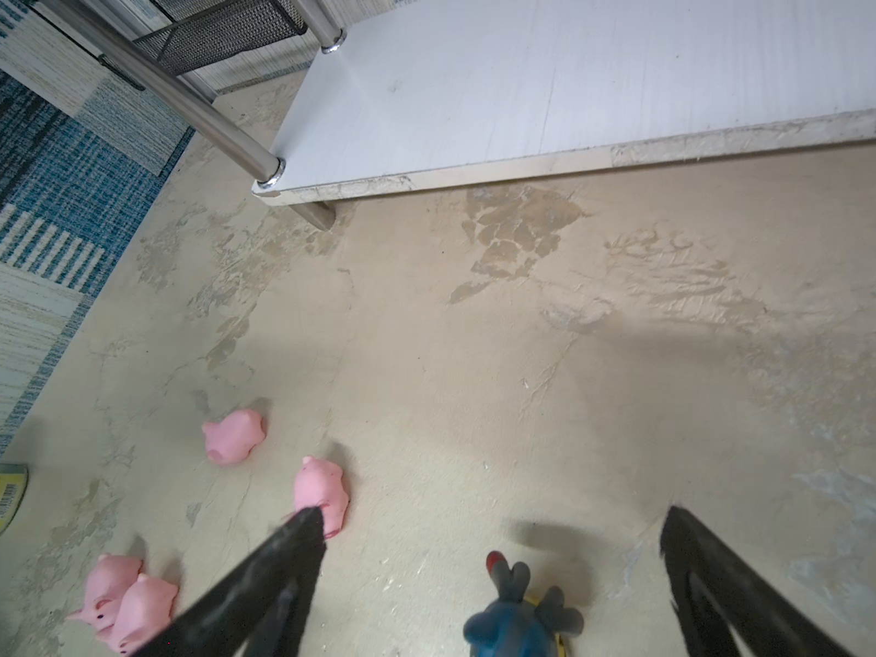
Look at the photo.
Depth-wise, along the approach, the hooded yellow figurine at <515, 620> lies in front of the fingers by 2.1 centimeters.
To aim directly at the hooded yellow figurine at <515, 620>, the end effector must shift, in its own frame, down.
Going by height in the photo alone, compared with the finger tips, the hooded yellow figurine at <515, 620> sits lower.
